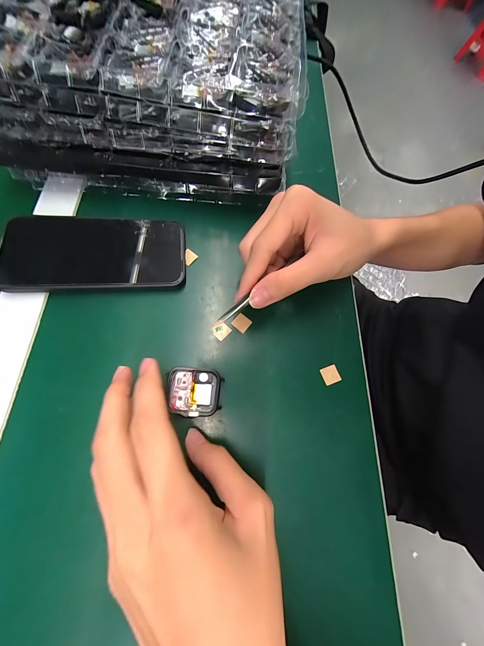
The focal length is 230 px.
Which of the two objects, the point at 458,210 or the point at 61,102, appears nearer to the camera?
the point at 61,102

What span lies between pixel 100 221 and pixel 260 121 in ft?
0.572

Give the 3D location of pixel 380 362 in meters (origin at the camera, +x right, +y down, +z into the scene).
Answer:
(0.225, 0.064, 0.380)

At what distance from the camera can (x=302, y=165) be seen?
28.9 centimetres

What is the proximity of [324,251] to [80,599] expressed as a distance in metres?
0.318

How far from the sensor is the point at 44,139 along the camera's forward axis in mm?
221

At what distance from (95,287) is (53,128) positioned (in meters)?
0.151

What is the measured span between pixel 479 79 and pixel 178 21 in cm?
243.8

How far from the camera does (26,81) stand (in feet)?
0.645

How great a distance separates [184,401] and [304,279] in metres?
0.136

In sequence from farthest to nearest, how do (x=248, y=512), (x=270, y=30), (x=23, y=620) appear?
(x=270, y=30) → (x=23, y=620) → (x=248, y=512)

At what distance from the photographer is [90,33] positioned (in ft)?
0.653

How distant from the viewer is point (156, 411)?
129mm

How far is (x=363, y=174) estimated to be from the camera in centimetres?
115.6

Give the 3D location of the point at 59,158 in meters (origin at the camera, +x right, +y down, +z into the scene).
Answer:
(-0.177, -0.159, 0.227)

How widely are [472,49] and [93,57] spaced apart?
2.393 m

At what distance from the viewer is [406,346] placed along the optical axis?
1.202 ft

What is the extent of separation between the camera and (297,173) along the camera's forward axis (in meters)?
0.296

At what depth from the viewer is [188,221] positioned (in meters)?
0.283

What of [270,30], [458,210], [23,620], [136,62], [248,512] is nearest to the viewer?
[248,512]

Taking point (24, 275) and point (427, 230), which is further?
point (427, 230)

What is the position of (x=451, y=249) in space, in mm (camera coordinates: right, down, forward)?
(264, -93, 296)

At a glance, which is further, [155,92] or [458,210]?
[458,210]
